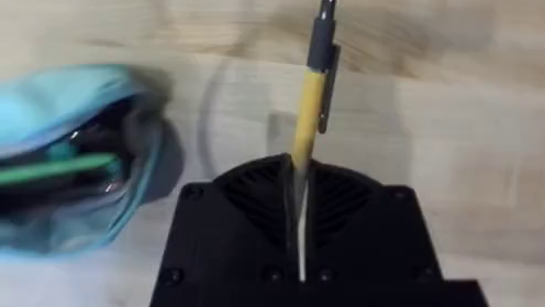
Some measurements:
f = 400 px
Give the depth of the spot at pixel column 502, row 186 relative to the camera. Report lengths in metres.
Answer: 0.314m
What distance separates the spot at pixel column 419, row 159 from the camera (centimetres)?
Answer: 31.2cm
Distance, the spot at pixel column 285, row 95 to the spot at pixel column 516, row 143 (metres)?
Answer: 0.186m
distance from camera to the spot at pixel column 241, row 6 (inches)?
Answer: 11.5in
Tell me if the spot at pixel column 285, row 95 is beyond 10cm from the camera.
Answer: yes
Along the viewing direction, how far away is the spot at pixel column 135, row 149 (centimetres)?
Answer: 27.8cm
